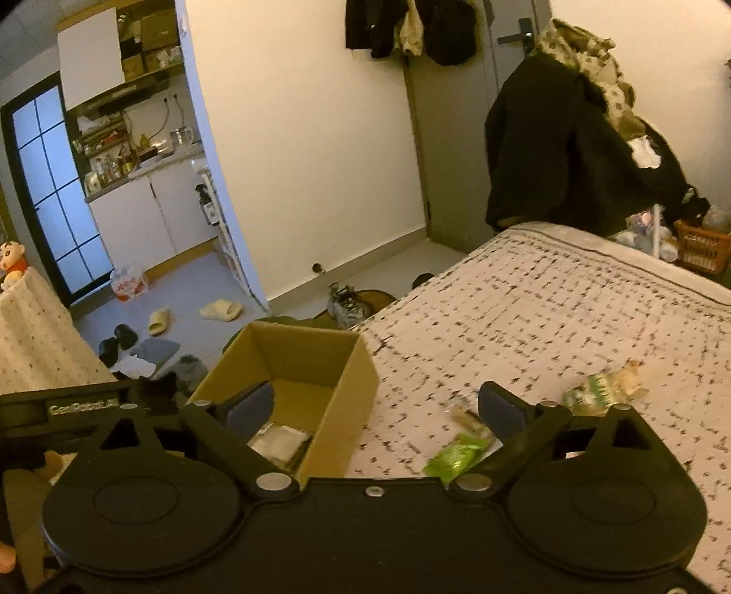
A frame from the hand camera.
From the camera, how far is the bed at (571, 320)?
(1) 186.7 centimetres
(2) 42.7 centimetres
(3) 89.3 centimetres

2

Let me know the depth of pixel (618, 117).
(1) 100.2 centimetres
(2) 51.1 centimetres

2

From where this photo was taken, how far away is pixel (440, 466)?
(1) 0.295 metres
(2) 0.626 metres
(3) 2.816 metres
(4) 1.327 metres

1

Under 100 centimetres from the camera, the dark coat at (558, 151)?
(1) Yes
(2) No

1

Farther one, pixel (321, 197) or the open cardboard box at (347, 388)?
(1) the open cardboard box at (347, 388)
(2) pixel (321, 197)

2

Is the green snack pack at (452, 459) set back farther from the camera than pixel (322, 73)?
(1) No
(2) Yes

1

